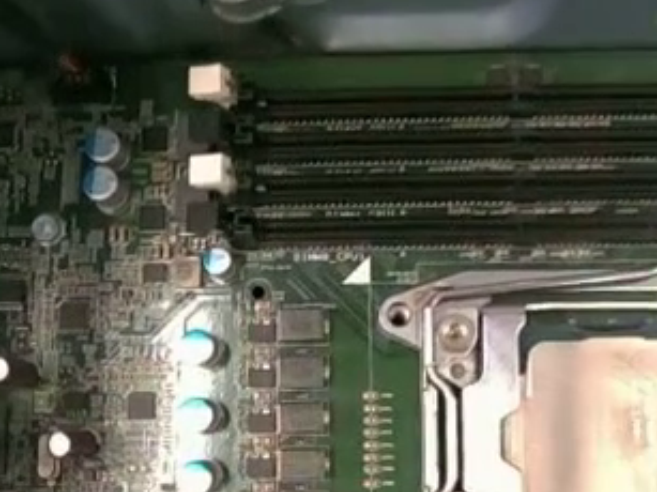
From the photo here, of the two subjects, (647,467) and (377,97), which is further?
(377,97)

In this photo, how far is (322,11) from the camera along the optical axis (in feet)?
0.654

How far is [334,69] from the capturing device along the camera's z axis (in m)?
0.206

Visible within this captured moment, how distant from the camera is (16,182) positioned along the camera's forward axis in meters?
0.207

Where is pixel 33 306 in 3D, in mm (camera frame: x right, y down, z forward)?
(-68, 14, 200)

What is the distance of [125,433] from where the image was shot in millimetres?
192

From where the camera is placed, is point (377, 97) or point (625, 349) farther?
point (377, 97)

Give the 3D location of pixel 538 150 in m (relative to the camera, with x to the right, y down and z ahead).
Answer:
(0.048, -0.021, 0.196)

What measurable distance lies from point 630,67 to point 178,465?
138 millimetres

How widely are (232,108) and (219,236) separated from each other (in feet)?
0.095

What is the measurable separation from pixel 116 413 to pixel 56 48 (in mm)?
82

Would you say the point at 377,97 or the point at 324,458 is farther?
the point at 377,97

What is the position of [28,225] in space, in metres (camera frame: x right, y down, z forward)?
(-0.070, -0.004, 0.205)

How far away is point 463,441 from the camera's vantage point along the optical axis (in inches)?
7.11

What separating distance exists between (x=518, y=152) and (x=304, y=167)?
49 millimetres

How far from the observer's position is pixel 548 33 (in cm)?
20.0

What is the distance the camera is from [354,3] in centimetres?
19.6

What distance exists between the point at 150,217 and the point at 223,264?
2.4 centimetres

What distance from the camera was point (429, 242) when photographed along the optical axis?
194 millimetres

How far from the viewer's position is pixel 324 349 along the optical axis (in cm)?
19.1
